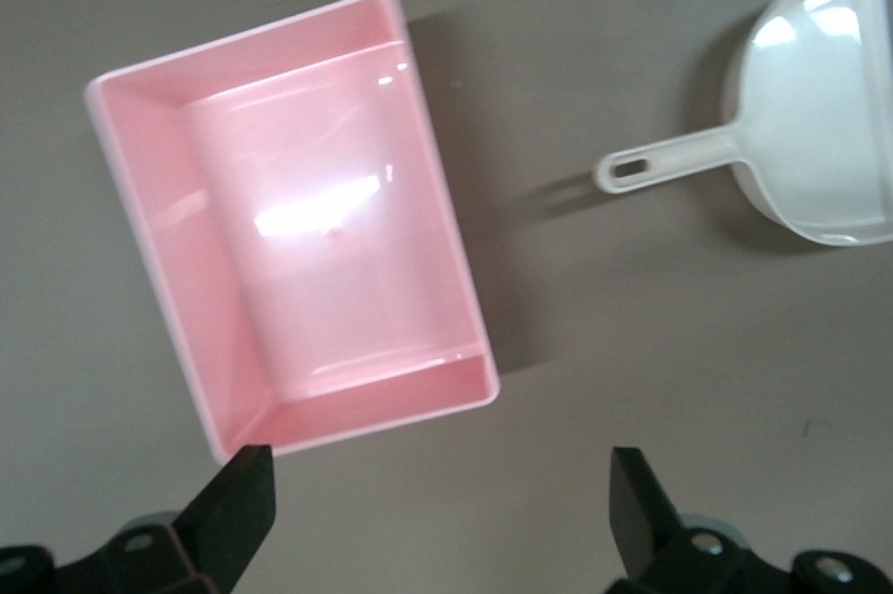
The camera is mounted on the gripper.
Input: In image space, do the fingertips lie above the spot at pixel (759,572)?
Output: yes
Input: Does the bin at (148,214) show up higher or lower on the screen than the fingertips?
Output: higher
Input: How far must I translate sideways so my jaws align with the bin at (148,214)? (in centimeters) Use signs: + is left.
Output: 25.2
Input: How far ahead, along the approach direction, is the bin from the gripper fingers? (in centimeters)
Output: 29.6
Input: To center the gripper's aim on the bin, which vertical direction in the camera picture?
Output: up
